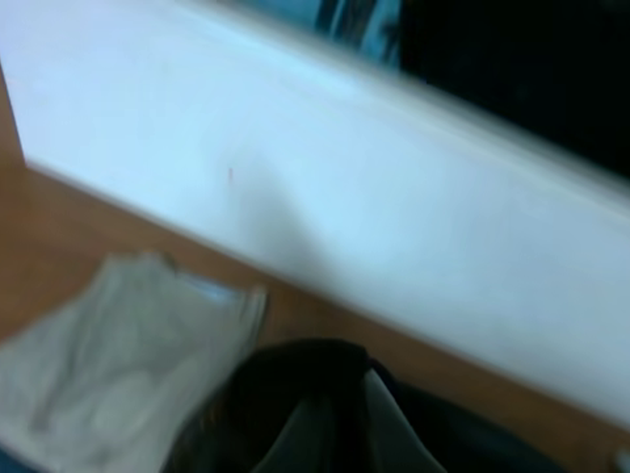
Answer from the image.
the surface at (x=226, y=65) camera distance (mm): 538
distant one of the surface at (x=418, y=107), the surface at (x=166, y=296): surface at (x=166, y=296)
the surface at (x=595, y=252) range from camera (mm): 538
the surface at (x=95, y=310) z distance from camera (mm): 545
